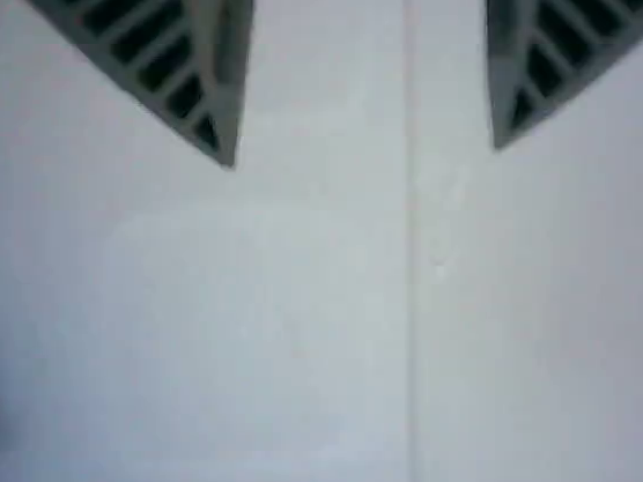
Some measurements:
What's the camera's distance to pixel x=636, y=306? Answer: Roughly 223 millimetres.
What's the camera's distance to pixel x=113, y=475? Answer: Roughly 228 millimetres.
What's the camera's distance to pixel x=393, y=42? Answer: Roughly 248 millimetres.
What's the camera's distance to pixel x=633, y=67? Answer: Roughly 238 millimetres.
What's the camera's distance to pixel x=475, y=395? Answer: Roughly 222 millimetres.
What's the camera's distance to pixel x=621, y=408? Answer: Roughly 217 millimetres.
